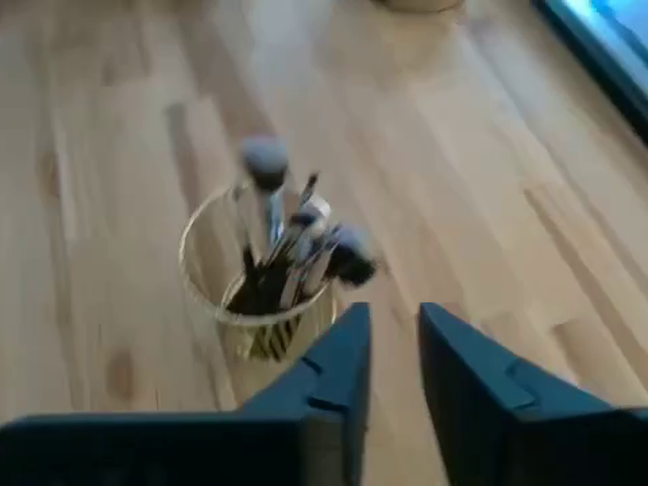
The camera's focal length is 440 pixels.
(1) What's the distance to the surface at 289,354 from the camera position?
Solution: 11.8 inches
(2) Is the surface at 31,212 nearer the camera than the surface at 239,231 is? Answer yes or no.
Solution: No
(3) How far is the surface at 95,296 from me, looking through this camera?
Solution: 12.5 inches
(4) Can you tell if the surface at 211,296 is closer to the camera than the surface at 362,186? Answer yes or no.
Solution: Yes
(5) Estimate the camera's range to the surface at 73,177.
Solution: 14.3 inches
